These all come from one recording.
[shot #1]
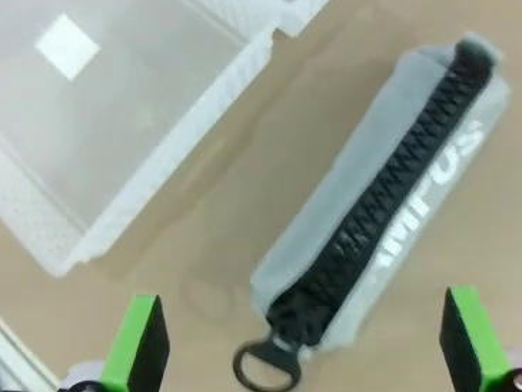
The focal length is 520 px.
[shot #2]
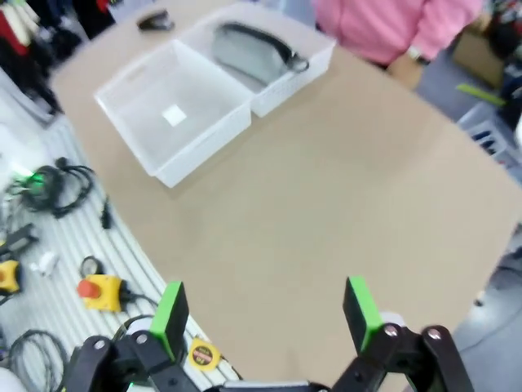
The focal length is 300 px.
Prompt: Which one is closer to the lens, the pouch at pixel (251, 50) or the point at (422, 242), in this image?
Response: The point at (422, 242)

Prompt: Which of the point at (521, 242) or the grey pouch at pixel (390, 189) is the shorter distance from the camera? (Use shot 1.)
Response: The grey pouch at pixel (390, 189)

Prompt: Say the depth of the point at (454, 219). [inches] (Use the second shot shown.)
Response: 16.8 inches

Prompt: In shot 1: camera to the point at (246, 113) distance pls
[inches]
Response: 14.6 inches

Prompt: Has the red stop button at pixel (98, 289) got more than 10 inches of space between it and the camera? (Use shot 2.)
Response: Yes

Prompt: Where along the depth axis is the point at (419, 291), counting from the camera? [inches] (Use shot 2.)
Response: 15.5 inches

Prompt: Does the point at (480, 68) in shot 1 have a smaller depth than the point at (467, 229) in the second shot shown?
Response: Yes

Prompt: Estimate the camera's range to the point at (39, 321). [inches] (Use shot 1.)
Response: 14.7 inches

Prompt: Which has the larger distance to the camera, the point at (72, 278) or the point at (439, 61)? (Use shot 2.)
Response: The point at (439, 61)

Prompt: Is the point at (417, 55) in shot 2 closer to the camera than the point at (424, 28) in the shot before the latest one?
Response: No

